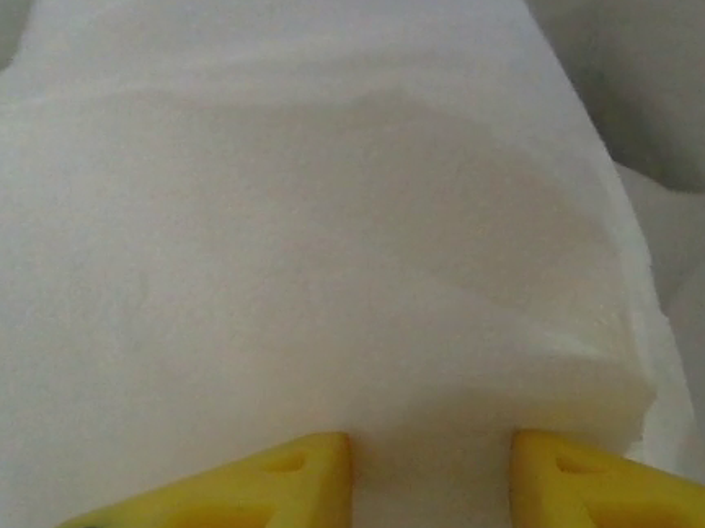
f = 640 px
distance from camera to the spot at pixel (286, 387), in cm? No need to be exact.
~10 centimeters
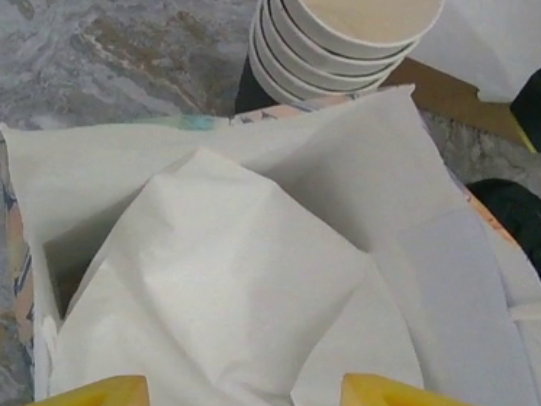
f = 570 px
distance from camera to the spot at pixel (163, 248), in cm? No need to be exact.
~20 centimeters
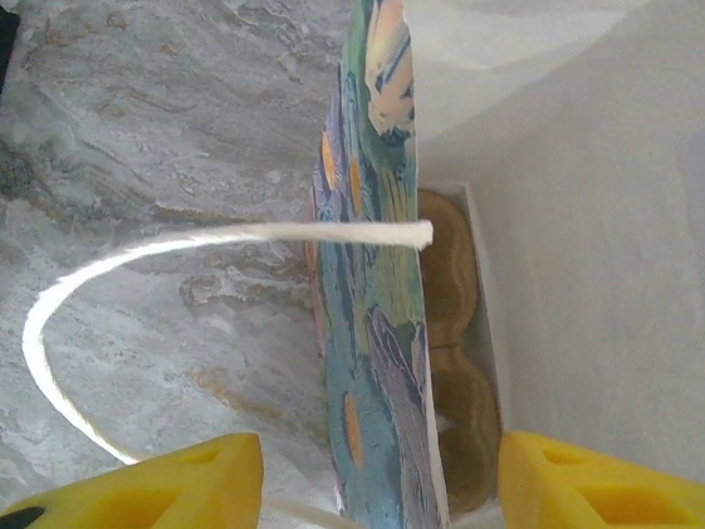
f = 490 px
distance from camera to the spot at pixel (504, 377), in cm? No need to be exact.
~35 centimeters
